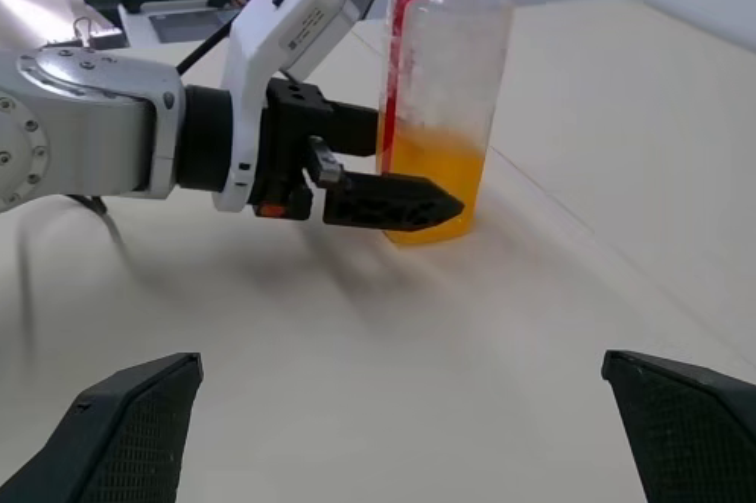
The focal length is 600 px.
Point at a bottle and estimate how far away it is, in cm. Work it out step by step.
Position in the image: (438, 98)
Opposite edges: (384, 92), (496, 103)
Apparent size = sqrt((496 - 384)**2 + (103 - 92)**2) = 113 px
True size ~ 5.9 cm
Depth = focal length * true size / apparent size = 600 * 5.9 / 113 = 31.3 cm
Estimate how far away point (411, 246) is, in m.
0.355
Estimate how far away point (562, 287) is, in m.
0.334
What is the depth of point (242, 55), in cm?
25.9
